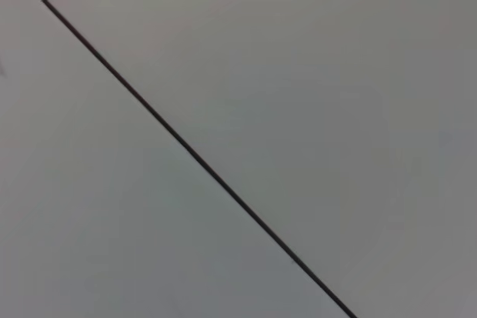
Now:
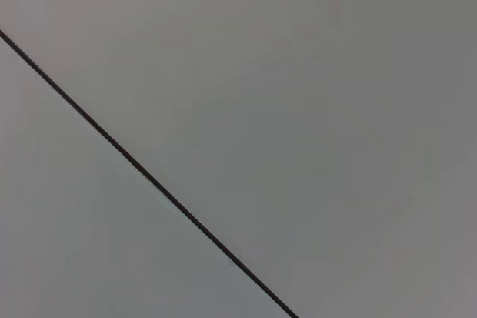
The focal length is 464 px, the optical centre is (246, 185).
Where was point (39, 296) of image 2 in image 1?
[104, 288]
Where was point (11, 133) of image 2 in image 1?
[79, 127]
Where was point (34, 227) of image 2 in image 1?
[100, 220]
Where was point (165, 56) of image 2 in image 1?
[230, 51]
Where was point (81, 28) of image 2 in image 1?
[148, 24]
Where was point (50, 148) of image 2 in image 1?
[116, 143]
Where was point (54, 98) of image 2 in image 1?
[121, 93]
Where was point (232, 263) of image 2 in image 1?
[295, 263]
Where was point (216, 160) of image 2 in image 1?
[280, 157]
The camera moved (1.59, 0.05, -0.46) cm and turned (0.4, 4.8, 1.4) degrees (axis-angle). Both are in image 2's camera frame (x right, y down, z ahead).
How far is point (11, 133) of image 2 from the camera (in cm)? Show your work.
In image 1: (79, 127)
Lens distortion: small
With the camera's turn undone = (79, 127) rotated by (-0.4, -4.8, -1.4) degrees = (32, 133)
Parallax in x = 32 − 11 = 21 px
Pixels from centre = 32 − 246 = -214 px
Depth = (focal length × move right − pixels from centre × move ahead) ÷ parallax = (464 × 1.59 − (-214) × (-0.46)) ÷ 21 = (737.76 − 98.44) ÷ 21 = 639.32 ÷ 21 = 30.4 cm
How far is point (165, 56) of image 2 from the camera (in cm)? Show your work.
In image 1: (230, 51)
Lens distortion: small
With the camera's turn undone = (230, 51) rotated by (-0.4, -4.8, -1.4) degrees = (188, 55)
Parallax in x = 188 − 165 = 23 px
Pixels from centre = 188 − 246 = -58 px
Depth = (focal length × move right − pixels from centre × move ahead) ÷ parallax = (464 × 1.59 − (-58) × (-0.46)) ÷ 23 = (737.76 − 26.68) ÷ 23 = 711.08 ÷ 23 = 30.9 cm
